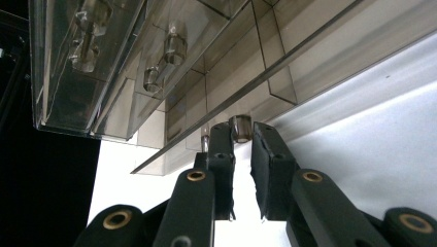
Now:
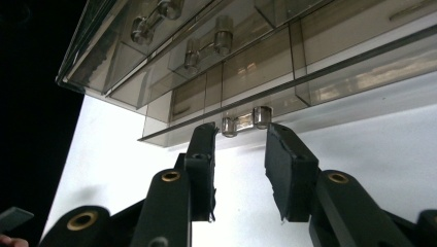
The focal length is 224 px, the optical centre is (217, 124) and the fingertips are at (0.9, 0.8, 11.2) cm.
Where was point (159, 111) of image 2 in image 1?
[151, 139]
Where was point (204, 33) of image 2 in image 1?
[158, 46]
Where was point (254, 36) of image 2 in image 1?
[212, 35]
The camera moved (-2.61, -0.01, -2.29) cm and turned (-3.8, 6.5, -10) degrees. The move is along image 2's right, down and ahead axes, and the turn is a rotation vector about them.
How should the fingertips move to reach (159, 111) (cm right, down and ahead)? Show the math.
Match in image 1: (151, 139)
Lens distortion: small
Corrected for the turn = (151, 139) rotated by (3.8, -6.5, 10) degrees = (122, 110)
Parallax in x = 122 − 159 = -37 px
Pixels from centre = 122 − 217 = -95 px
Depth = (focal length × move right − pixels from centre × move ahead) / parallax = (224 × (-2.61) − (-95) × (-2.29)) / (-37) = (-584.64 − 217.55) / (-37) = -802.19 / (-37) = 21.7 cm
Right of the camera = (x − centre x) × depth / focal length = (159 − 217) × 21.7 / 224 = -5.6 cm
Down from the camera = (y − centre y) × depth / focal length = (111 − 124) × 21.7 / 224 = -1.3 cm
From the fingertips = (right, down, depth) − fingertips = (-5.6, -1.3, 21.7) − (0.9, 0.8, 11.2) = (-6.5, -2.1, 10.5) cm
If I closed now, would that point be between the fingertips? no
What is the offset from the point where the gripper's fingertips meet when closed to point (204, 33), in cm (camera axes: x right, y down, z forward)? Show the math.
Match in image 1: (158, 46)
Lens distortion: small
Corrected for the turn = (158, 46) rotated by (3.8, -6.5, 10) degrees = (145, 14)
Parallax in x = 145 − 204 = -59 px
Pixels from centre = 145 − 217 = -72 px
Depth = (focal length × move right − pixels from centre × move ahead) / parallax = (224 × (-2.61) − (-72) × (-2.29)) / (-59) = (-584.64 − 164.88) / (-59) = -749.52 / (-59) = 12.7 cm
Right of the camera = (x − centre x) × depth / focal length = (204 − 217) × 12.7 / 224 = -0.7 cm
Down from the camera = (y − centre y) × depth / focal length = (33 − 124) × 12.7 / 224 = -5.2 cm
From the fingertips = (right, down, depth) − fingertips = (-0.7, -5.2, 12.7) − (0.9, 0.8, 11.2) = (-1.6, -6.0, 1.5) cm
If I closed now, would that point be between the fingertips? no
